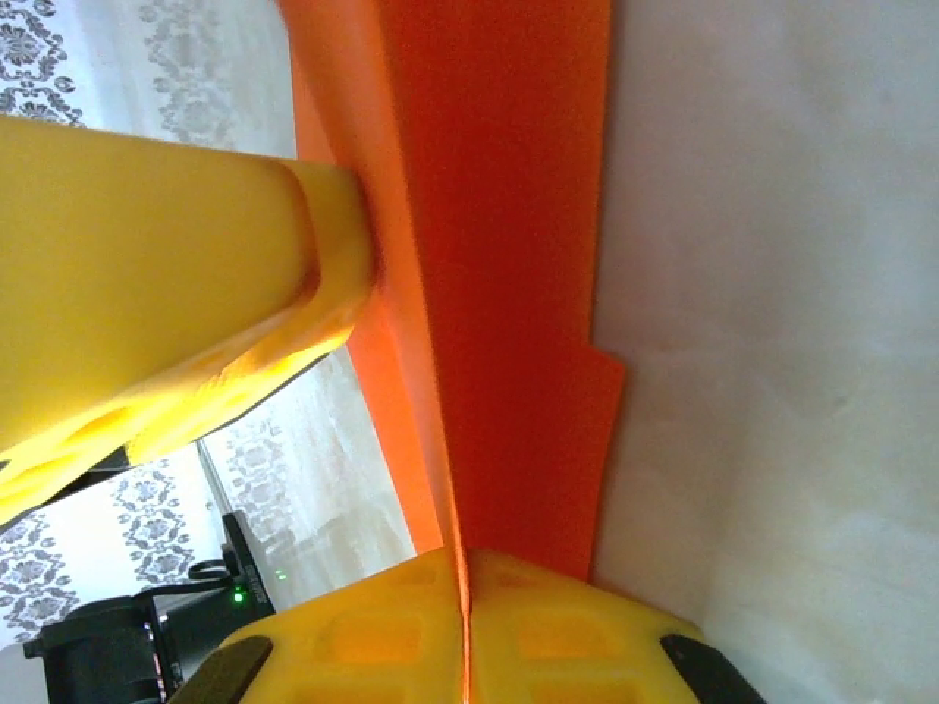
The paper near (514,292) lies at roughly 8.3 centimeters from the camera.
The lateral offset of the paper near (514,292) from the gripper fingertips is 0.6 centimeters to the right.
In the gripper's frame, the paper near (514,292)'s up/down displacement from the approach line is 4.5 centimeters up.
